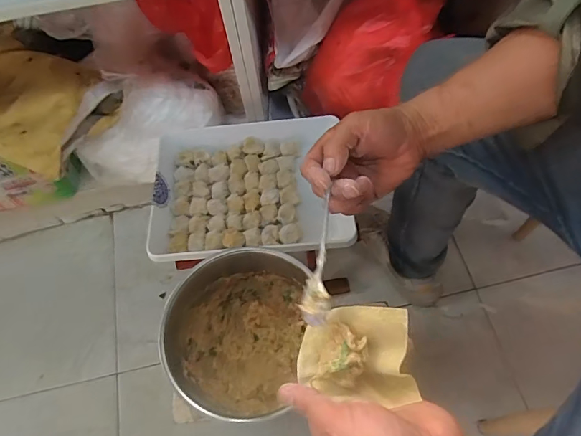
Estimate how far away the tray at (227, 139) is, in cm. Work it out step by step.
Edges: (146, 237), (355, 218)
Physical size ≈ 34.7 cm
Size in pixels = sqrt((355 - 146)^2 + (237 - 218)^2) = 210 px
Focal length ≈ 420 px
Depth = focal length * physical size / size in pixels = 420 * 34.7 / 210 = 69.4 cm
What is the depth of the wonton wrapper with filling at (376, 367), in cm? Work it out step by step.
Edges: (298, 381), (416, 382)
Physical size ≈ 9.5 cm
Size in pixels = sqrt((416 - 298)^2 + (382 - 381)^2) = 118 px
Depth = focal length * physical size / size in pixels = 420 * 9.5 / 118 = 33.8 cm
